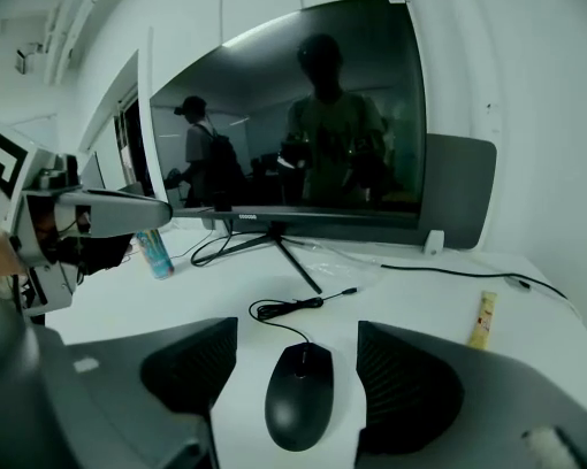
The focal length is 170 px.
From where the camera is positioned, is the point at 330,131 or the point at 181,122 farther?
the point at 181,122

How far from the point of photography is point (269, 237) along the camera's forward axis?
1.437ft

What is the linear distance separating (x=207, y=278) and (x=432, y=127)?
21.83 inches

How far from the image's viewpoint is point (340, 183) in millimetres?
252

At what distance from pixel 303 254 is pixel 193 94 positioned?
1.395 ft

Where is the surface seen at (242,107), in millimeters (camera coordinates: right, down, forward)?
(-89, -222, 259)

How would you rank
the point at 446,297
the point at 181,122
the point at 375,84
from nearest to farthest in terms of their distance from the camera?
the point at 375,84 < the point at 446,297 < the point at 181,122

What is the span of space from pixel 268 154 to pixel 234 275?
0.813ft

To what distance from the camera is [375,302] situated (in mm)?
244

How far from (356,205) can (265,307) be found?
0.693 ft

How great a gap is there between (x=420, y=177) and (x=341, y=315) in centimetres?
22.5

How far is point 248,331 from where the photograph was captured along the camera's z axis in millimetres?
225

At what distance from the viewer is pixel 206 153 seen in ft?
1.078

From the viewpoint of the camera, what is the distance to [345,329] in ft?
0.692

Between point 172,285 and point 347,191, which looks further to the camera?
point 172,285

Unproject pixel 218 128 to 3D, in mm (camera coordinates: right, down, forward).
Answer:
(-146, -207, 294)

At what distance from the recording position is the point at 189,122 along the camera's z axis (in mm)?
313

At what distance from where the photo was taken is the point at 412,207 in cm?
22.1

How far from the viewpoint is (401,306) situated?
0.748 feet

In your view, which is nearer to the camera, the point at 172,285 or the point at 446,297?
the point at 446,297

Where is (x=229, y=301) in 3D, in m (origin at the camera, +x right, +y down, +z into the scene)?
(-0.111, 0.117, 0.281)

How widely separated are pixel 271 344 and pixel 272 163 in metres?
0.276

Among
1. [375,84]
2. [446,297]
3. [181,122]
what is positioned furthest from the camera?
[181,122]
